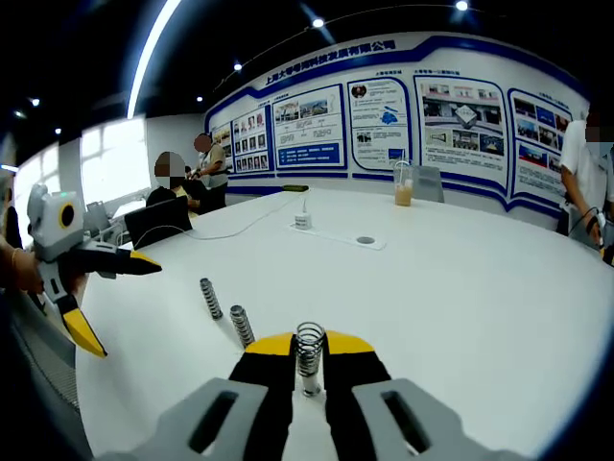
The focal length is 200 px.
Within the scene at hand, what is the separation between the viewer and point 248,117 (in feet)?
9.521

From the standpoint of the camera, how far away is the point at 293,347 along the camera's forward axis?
8.5 cm

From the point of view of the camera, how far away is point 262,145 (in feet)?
9.614

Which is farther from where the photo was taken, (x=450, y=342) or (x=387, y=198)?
(x=387, y=198)

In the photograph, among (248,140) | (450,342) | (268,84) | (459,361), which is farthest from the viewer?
(248,140)

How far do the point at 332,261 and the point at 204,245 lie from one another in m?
0.330

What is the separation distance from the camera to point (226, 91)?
3027mm

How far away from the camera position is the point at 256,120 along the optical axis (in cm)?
282.1

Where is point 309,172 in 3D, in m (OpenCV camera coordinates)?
(-0.014, -0.870, 2.597)

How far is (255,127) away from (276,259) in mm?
3226

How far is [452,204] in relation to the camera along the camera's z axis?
1630 mm

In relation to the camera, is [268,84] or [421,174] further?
[268,84]

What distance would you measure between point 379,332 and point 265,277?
0.201 metres

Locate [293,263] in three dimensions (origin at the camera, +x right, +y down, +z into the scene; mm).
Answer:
(-31, 47, 362)

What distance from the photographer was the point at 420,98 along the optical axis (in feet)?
4.603

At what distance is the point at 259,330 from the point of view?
8.37 inches

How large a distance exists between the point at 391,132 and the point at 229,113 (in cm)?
310.8

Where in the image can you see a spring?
(309,353)
